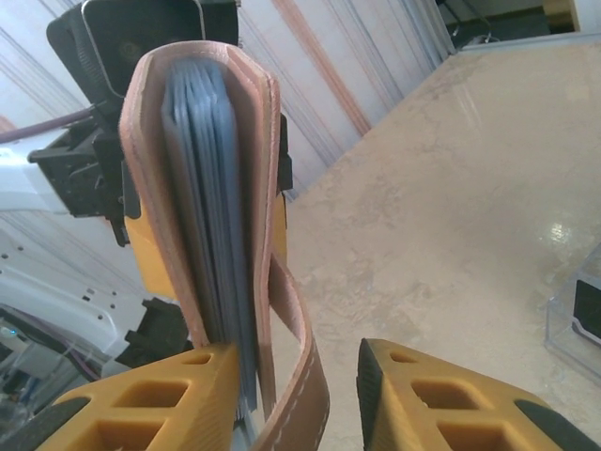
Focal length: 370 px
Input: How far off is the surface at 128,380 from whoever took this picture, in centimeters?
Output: 7.0
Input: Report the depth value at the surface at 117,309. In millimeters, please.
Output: 434
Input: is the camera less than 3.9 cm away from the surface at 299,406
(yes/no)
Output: no
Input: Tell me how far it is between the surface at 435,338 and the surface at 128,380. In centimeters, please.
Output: 35.7
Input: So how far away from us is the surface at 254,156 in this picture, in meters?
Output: 0.069
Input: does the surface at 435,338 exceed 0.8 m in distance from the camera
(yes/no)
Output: no
